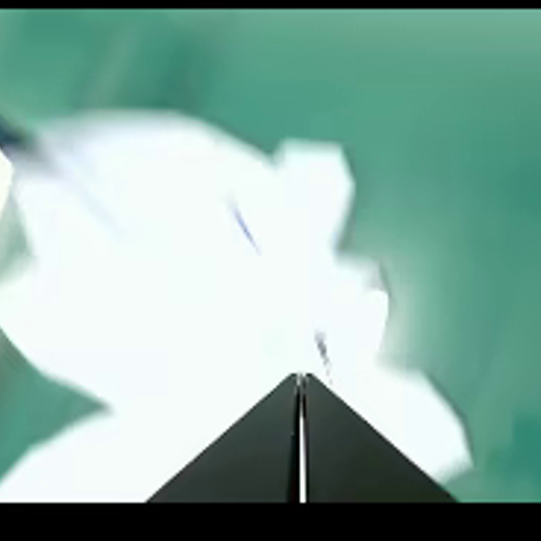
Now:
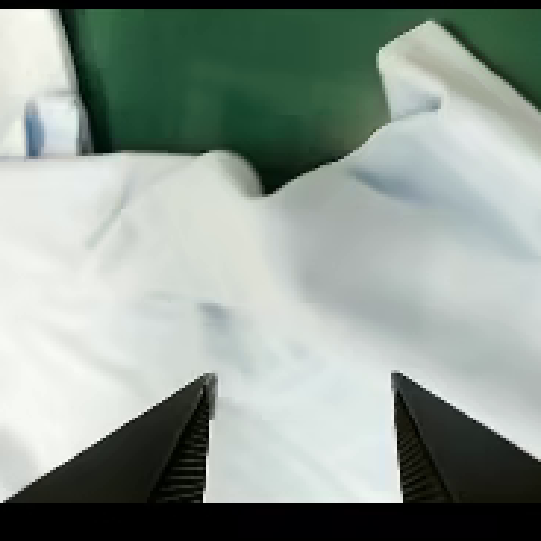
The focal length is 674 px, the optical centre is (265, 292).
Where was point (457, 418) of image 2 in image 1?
on the gripper
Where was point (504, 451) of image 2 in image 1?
on the gripper
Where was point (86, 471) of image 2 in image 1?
on the gripper
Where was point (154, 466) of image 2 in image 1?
on the gripper
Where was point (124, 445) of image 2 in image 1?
on the gripper
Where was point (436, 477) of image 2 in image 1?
on the gripper
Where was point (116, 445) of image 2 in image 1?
on the gripper
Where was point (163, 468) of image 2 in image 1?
on the gripper
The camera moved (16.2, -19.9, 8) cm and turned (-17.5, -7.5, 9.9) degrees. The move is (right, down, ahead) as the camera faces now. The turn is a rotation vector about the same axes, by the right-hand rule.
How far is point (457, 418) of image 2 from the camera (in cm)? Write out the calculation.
In image 1: it moves with the camera, so can't triangulate
Estimated depth ~ 13.7 cm
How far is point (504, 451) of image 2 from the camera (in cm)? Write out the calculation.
In image 1: it moves with the camera, so can't triangulate
Estimated depth ~ 11.8 cm
